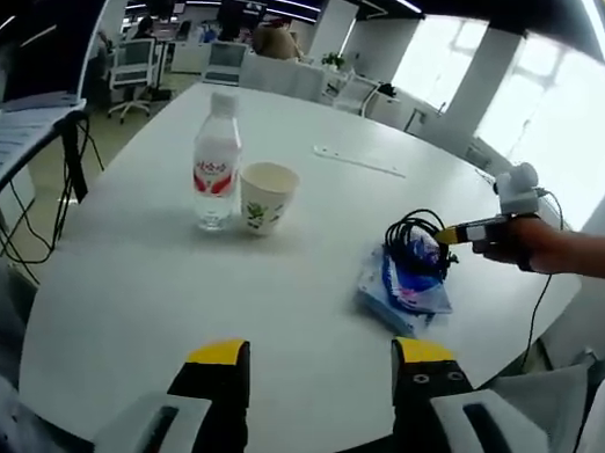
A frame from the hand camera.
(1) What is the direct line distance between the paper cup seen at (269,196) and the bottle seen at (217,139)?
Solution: approximately 8.9 cm
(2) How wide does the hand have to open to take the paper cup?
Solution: approximately 5.9 cm
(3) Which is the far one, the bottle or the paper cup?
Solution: the paper cup
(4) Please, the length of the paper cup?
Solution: approximately 9.3 cm
